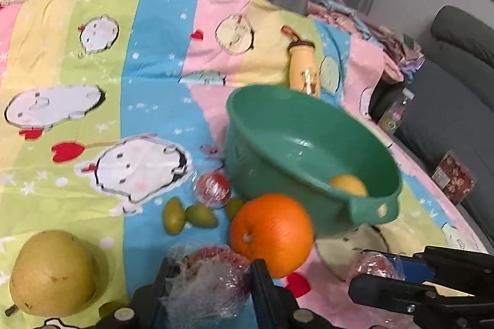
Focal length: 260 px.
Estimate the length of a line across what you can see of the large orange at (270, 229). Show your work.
True span ≈ 6.0 cm
Edge pixels: (240, 209), (308, 255)
Apparent span = √((308 − 240)² + (255 − 209)²) = 82 px
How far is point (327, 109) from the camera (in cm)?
32.4
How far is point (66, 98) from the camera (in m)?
0.334
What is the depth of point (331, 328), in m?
0.069
